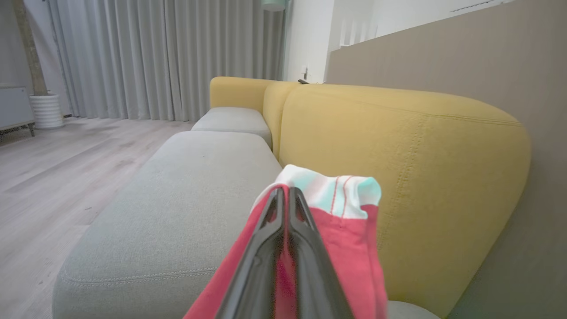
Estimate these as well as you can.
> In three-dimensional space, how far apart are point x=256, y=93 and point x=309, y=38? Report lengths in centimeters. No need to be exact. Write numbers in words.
Eighty-one centimetres.
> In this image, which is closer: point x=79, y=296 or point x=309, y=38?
Point x=79, y=296.
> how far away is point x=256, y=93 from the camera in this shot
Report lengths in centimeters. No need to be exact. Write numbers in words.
Two hundred forty-three centimetres.
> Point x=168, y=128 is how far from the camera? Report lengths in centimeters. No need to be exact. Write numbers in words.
Two hundred seventy-two centimetres.
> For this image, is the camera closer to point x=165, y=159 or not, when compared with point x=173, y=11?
Yep.
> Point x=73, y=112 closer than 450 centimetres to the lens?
Yep.
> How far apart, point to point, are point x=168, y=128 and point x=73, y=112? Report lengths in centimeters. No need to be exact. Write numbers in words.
One hundred fifty-three centimetres.
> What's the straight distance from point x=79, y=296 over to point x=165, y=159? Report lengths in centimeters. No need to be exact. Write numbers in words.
Fifty-five centimetres.
